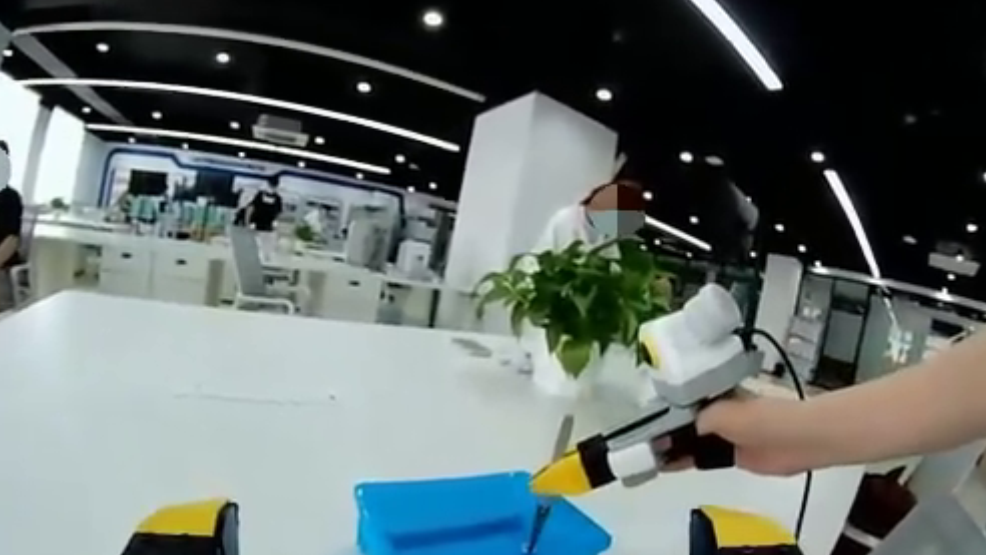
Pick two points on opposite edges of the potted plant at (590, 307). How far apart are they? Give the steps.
True span ≈ 33.4 cm
Opposite edges: (511, 325), (670, 291)
Apparent span = √((670 - 511)² + (325 - 291)²) = 163 px
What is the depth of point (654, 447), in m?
0.257
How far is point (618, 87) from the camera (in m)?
2.844
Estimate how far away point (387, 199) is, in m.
5.202
